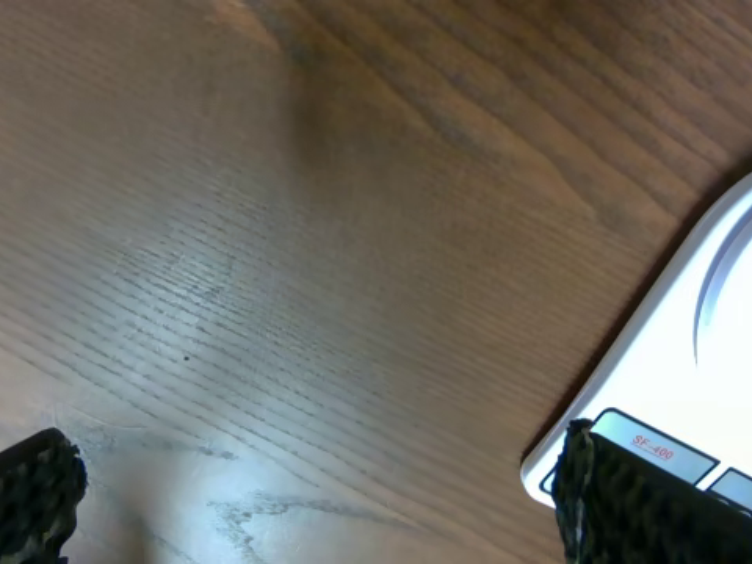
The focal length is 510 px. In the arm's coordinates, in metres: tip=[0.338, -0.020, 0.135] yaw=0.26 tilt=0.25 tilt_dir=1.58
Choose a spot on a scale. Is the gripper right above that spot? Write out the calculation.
Scale: pixel (677, 398)
Where the gripper would land: (298, 289)
Offset right in the image: about 0.172 m
Offset up in the image: about -0.045 m
Image right, in the arm's axes = (cos(yaw), sin(yaw)) = (cos(0.26), sin(0.26)) = (0.966, 0.257)
Image up, in the arm's axes = (-sin(yaw), cos(yaw)) = (-0.257, 0.966)
Move = offset right * image right + offset up * image up = 0.172 * (0.966, 0.257) + (-0.045) * (-0.257, 0.966) = (0.178, 0.001) m
Target = tip + move = (0.338, -0.020) + (0.178, 0.001) = (0.516, -0.019) m
Length of the move = sqrt(0.178^2 + 0.001^2) = 0.178 m
Lined up (within 0.02 m)? 0.178 >= 0.02, so no
